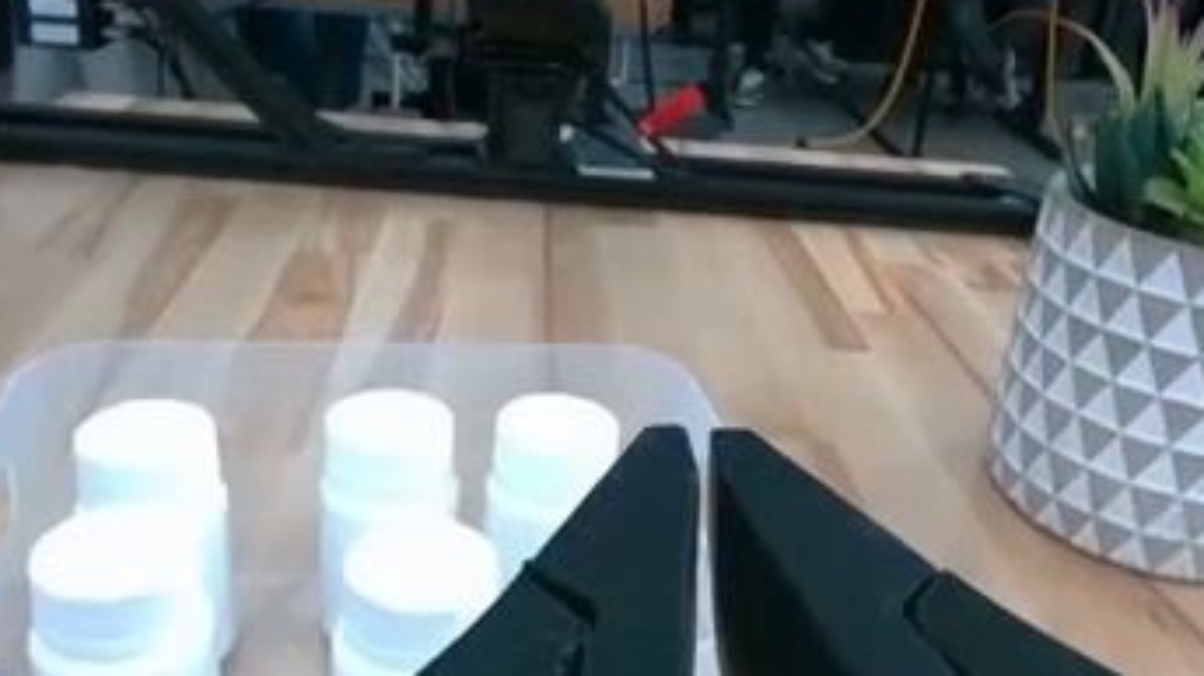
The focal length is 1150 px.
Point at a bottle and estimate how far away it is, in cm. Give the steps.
Position in the image: (425, 562)
Edges: (330, 660), (472, 530)
Size in the image = sqrt((472 - 330)^2 + (660 - 530)^2) = 193 px
Real size ≈ 4.3 cm
Distance from the camera = focal length * real size / size in the image = 1150 * 4.3 / 193 = 25.6 cm
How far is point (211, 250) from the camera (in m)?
0.62
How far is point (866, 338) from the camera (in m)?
0.60
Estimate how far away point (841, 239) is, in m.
0.74
